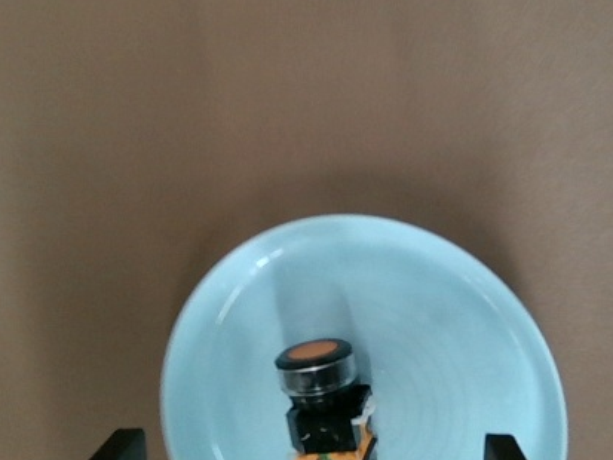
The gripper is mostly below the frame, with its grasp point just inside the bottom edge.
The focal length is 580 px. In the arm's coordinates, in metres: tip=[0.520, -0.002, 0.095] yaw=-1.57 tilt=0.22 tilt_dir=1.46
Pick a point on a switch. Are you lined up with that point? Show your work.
Switch: pixel (322, 423)
Where the gripper would land: (380, 349)
Gap right in the picture: about -0.018 m
Gap up in the picture: about -0.022 m
Picture right, in the arm's axes = (cos(yaw), sin(yaw)) = (cos(-1.57), sin(-1.57)) = (0.001, -1.000)
Picture up, in the arm's axes = (-sin(yaw), cos(yaw)) = (1.000, 0.001)
Move = gap right * picture right + gap up * picture up = -0.018 * (0.001, -1.000) + (-0.022) * (1.000, 0.001) = (-0.022, 0.018) m
New position = tip + move = (0.520, -0.002) + (-0.022, 0.018) = (0.498, 0.016) m
Distance to move = sqrt((-0.022)^2 + 0.018^2) = 0.028 m
Lined up (within 0.02 m)? 0.028 >= 0.02, so no
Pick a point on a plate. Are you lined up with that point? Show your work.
Plate: pixel (468, 342)
Where the gripper would land: (380, 349)
Gap right in the picture: about 0.039 m
Gap up in the picture: about 0.006 m
Picture right, in the arm's axes = (cos(yaw), sin(yaw)) = (cos(-1.57), sin(-1.57)) = (0.001, -1.000)
Picture up, in the arm's axes = (-sin(yaw), cos(yaw)) = (1.000, 0.001)
Move = gap right * picture right + gap up * picture up = 0.039 * (0.001, -1.000) + 0.006 * (1.000, 0.001) = (0.006, -0.039) m
New position = tip + move = (0.520, -0.002) + (0.006, -0.039) = (0.526, -0.041) m
Distance to move = sqrt(0.006^2 + (-0.039)^2) = 0.039 m
Lined up (within 0.02 m)? 0.039 >= 0.02, so no
